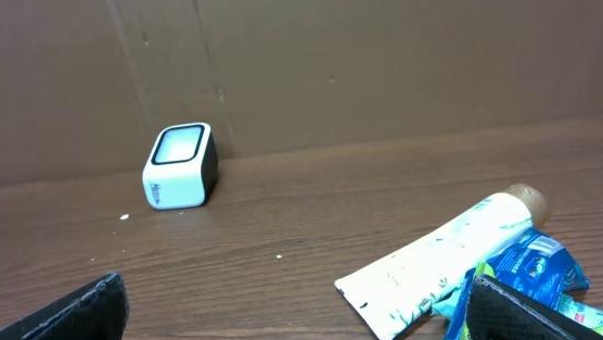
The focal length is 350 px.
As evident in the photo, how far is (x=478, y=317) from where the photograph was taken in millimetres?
90

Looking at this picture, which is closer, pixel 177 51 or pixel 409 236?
pixel 409 236

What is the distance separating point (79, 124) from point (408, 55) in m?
0.598

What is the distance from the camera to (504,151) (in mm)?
519

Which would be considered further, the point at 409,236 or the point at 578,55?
the point at 578,55

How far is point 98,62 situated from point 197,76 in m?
0.174

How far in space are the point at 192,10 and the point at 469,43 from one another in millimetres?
434

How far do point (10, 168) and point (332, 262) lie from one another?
2.346ft

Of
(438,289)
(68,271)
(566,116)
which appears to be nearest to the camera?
(438,289)

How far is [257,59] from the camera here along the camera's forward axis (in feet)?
1.876

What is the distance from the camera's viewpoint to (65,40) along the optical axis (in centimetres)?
57.3

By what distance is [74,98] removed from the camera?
2.035 feet

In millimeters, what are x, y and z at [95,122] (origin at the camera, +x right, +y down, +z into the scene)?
(-381, -89, 640)

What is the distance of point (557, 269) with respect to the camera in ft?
0.837

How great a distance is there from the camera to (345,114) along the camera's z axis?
1.993 ft

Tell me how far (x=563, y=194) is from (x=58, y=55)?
774 mm

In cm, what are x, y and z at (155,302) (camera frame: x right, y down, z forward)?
(-14.7, 13.4, 35.3)

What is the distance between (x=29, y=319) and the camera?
0.219 feet

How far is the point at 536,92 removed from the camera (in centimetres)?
57.5

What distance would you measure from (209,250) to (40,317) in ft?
1.181

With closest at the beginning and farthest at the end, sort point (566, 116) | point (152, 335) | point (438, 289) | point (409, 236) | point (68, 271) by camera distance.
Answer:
point (438, 289) < point (152, 335) < point (409, 236) < point (68, 271) < point (566, 116)

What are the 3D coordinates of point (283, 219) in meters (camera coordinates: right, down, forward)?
(-0.023, 0.063, 0.449)

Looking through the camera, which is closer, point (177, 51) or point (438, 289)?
point (438, 289)
